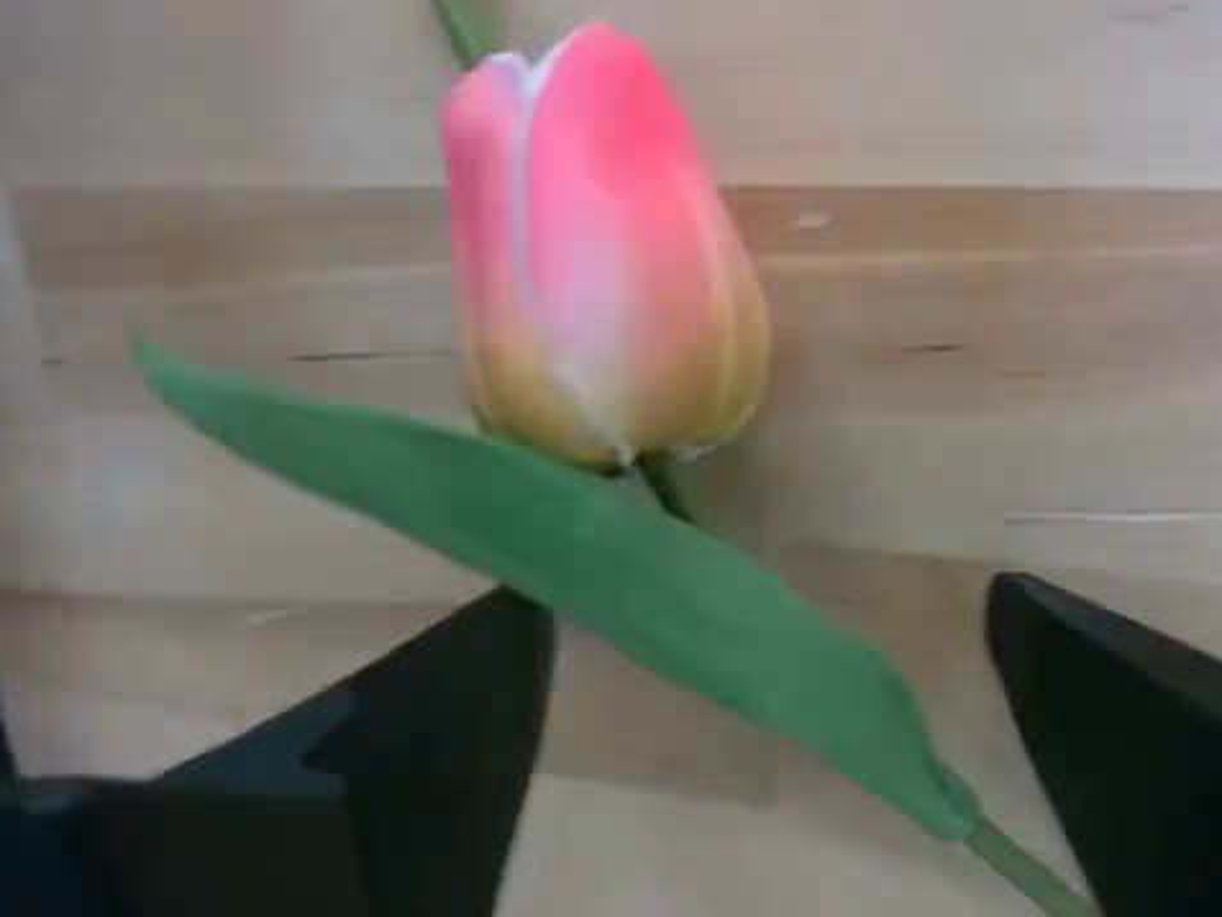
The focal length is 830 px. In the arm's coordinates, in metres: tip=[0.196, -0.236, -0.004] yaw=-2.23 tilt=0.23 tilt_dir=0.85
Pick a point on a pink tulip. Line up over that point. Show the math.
Pink tulip: pixel (608, 239)
Spot straight below the gripper: (800, 542)
Offset right in the picture ≈ -0.018 m
Offset up in the picture ≈ 0.047 m
Picture right, in the arm's axes = (cos(yaw), sin(yaw)) = (cos(-2.23), sin(-2.23)) = (-0.612, -0.790)
Picture up, in the arm's axes = (-sin(yaw), cos(yaw)) = (0.790, -0.612)
Move = offset right × picture right + offset up × picture up = -0.018 × (-0.612, -0.790) + 0.047 × (0.790, -0.612) = (0.048, -0.015) m
Target = tip + move = (0.196, -0.236) + (0.048, -0.015) = (0.244, -0.251) m
Distance to move = √(0.048² + (-0.015)²) = 0.050 m
Lined up before the move (within 0.02 m)? 0.050 ≥ 0.02, so no
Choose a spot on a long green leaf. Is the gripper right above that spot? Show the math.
Long green leaf: pixel (570, 549)
Spot straight below the gripper: (800, 542)
Offset right in the picture ≈ -0.023 m
Offset up in the picture ≈ 0.013 m
Picture right, in the arm's axes = (cos(yaw), sin(yaw)) = (cos(-2.23), sin(-2.23)) = (-0.612, -0.790)
Picture up, in the arm's axes = (-sin(yaw), cos(yaw)) = (0.790, -0.612)
Move = offset right × picture right + offset up × picture up = -0.023 × (-0.612, -0.790) + 0.013 × (0.790, -0.612) = (0.024, 0.010) m
Target = tip + move = (0.196, -0.236) + (0.024, 0.010) = (0.220, -0.226) m
Distance to move = √(0.024² + 0.010²) = 0.026 m
Lined up (within 0.02 m)? 0.026 ≥ 0.02, so no
